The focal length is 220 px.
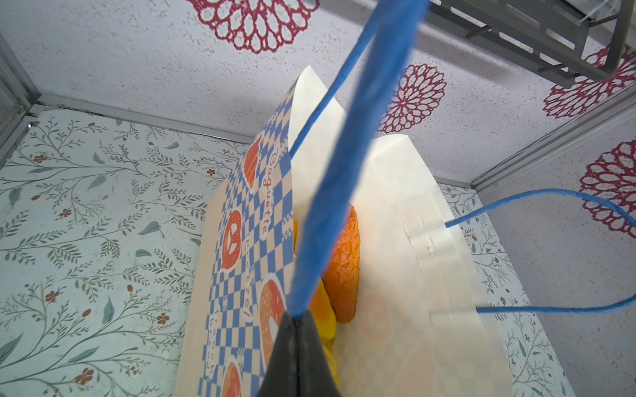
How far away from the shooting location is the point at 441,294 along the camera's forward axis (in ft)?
0.714

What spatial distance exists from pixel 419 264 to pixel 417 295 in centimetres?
3.0

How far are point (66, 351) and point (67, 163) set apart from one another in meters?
0.271

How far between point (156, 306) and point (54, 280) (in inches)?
5.25

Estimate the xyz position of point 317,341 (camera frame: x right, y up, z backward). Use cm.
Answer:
(0.6, -4.5, -7.3)

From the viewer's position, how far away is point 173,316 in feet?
1.053

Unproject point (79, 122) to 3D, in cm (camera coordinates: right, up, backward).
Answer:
(-40.9, 13.0, -41.2)

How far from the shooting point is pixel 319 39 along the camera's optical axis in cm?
38.7

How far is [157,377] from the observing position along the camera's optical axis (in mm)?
286

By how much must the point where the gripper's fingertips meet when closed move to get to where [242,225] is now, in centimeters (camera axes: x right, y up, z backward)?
(-5.1, 2.7, -10.2)

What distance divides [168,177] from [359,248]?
359mm

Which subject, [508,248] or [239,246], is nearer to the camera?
[239,246]

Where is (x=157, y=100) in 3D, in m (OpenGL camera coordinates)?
(-0.293, 0.185, -0.458)

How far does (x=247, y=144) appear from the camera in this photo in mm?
513

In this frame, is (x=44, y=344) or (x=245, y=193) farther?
(x=44, y=344)

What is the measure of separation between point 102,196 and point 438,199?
49.0cm

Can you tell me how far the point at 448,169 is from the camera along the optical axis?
721mm

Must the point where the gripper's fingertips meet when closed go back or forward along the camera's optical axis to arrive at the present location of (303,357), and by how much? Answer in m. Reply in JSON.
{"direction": "back", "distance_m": 0.027}

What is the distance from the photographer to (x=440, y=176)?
75.3cm

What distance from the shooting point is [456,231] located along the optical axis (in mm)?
229

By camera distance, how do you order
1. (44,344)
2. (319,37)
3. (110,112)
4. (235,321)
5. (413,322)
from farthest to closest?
(110,112), (319,37), (44,344), (413,322), (235,321)

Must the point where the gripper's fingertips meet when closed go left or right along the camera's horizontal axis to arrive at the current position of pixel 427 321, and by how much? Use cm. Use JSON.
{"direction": "right", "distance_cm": 12.6}

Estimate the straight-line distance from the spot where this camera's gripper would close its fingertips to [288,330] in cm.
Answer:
1.7

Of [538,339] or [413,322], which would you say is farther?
[538,339]

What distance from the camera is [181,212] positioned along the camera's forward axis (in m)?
0.393

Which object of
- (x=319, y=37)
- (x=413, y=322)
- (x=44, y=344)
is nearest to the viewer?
(x=413, y=322)

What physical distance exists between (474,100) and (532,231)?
1.385 feet
